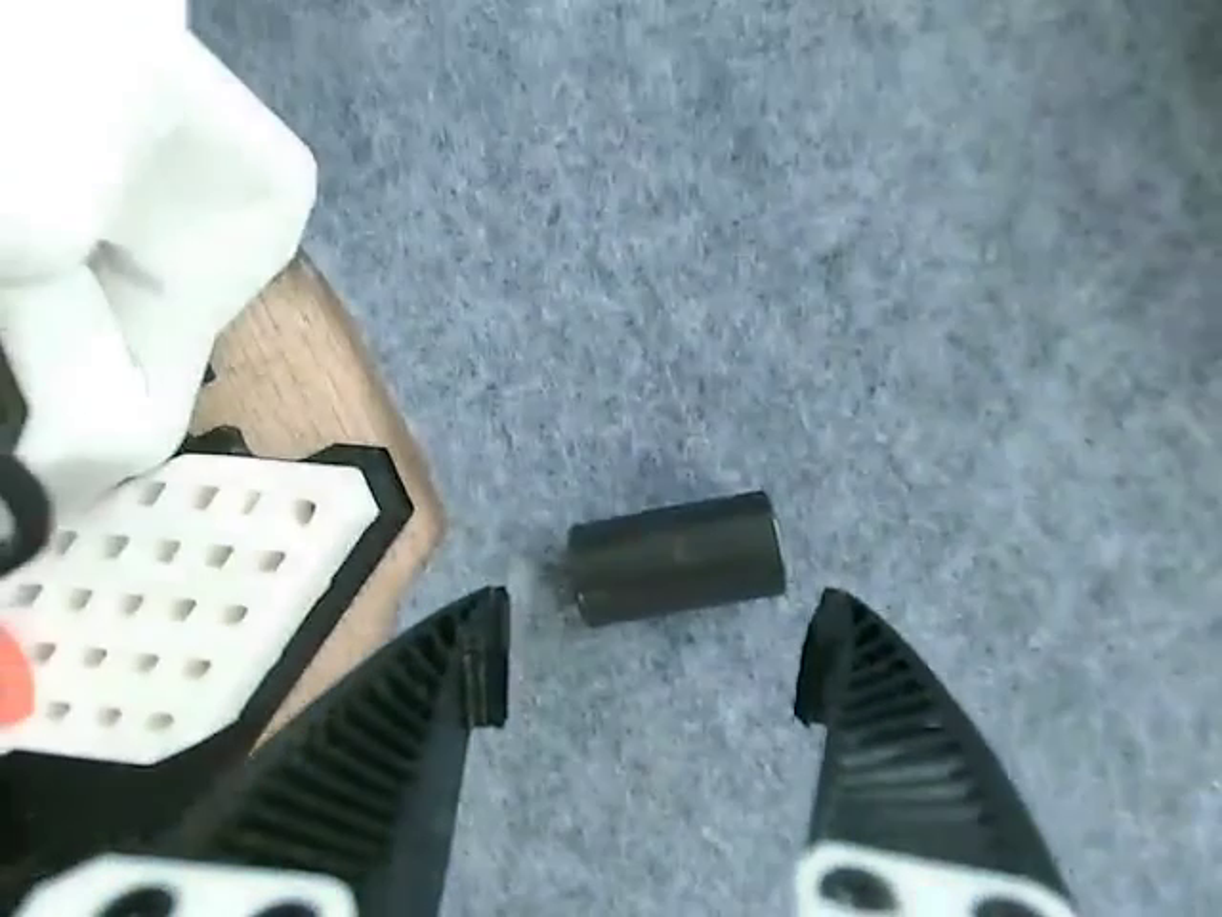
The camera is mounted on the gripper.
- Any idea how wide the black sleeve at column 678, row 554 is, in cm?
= 1.7
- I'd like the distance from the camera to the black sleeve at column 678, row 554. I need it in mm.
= 138
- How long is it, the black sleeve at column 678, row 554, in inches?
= 1.3
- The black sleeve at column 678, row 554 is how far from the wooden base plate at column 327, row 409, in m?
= 0.071
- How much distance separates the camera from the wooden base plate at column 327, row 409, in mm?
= 161
